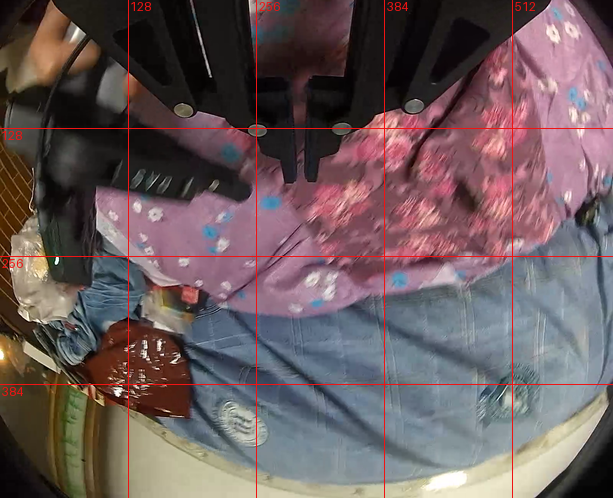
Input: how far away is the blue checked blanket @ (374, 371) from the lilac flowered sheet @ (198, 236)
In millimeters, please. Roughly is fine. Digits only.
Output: 361
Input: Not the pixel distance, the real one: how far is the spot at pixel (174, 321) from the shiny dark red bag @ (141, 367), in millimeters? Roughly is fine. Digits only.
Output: 169
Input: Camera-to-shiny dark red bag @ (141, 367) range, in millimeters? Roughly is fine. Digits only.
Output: 430
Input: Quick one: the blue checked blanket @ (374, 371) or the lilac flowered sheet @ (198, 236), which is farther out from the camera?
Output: blue checked blanket
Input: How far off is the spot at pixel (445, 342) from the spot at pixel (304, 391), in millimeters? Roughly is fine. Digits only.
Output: 272
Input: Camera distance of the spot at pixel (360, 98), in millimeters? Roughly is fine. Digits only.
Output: 64
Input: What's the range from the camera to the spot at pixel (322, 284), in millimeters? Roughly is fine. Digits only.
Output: 353
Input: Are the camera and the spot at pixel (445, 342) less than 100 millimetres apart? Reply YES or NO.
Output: NO.
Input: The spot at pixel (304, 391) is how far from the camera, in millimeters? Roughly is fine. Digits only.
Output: 380
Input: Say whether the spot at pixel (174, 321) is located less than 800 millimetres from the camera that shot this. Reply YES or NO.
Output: YES.
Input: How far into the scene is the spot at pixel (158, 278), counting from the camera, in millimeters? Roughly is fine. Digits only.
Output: 426
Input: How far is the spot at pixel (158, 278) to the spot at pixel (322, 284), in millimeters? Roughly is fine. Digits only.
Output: 341
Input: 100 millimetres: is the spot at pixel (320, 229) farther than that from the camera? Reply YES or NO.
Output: YES.
